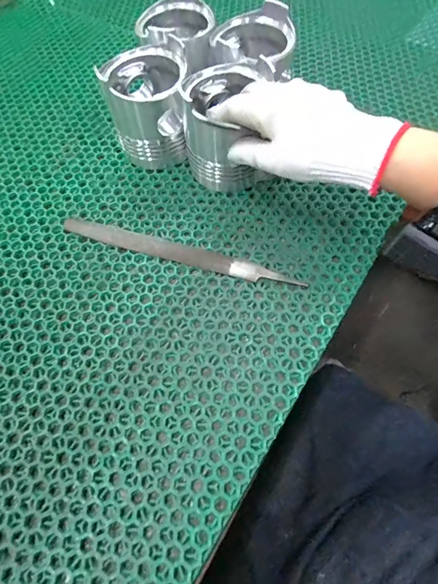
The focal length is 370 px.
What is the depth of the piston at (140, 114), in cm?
38.1
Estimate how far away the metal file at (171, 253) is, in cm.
34.8
